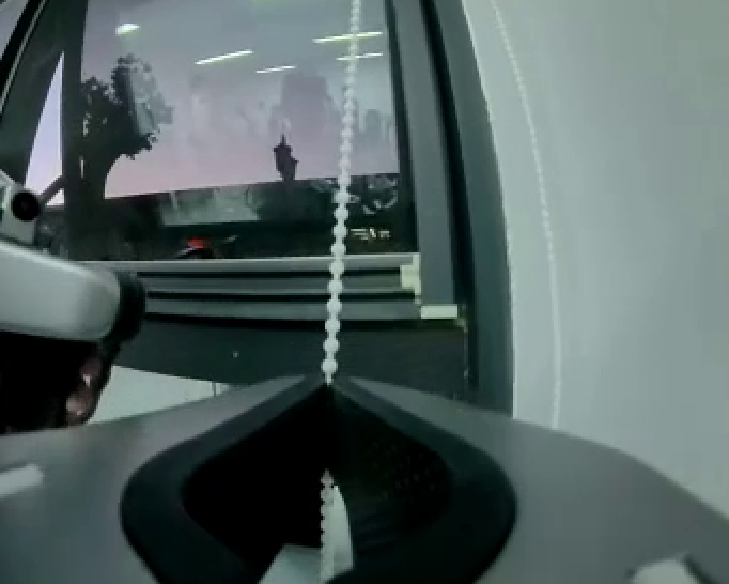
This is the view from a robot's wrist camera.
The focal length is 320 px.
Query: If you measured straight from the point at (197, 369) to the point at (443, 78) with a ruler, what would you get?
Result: 40.1 cm
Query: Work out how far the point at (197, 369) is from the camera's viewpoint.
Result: 32.8 cm
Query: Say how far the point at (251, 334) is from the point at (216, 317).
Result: 3.9 cm
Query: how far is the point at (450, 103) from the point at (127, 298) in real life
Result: 30.2 cm
